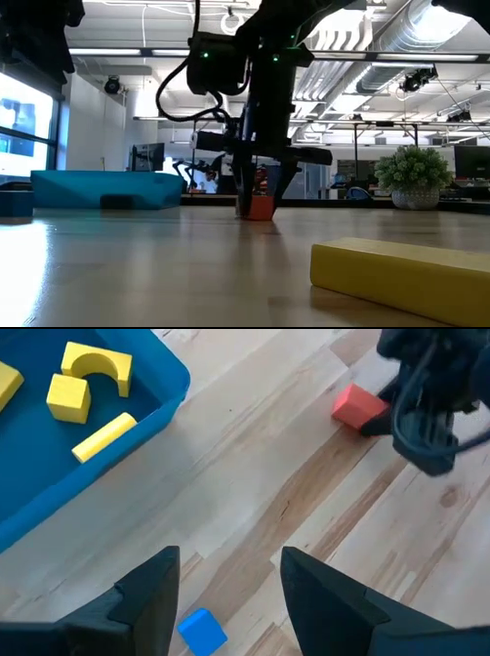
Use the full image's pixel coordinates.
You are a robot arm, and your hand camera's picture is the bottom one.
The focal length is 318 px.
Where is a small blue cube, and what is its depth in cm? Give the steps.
Position in the image: (203, 634)
Endpoints: (189, 616), (215, 650)
Span in the image = sqrt((215 - 189)^2 + (650 - 616)^2) = 43 px
Real span: about 3.6 cm
Distance = focal length * real span / span in the image = 318 * 3.6 / 43 = 26.6 cm
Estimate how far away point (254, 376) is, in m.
0.363
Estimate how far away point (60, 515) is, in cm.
29.0
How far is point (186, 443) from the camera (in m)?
0.329
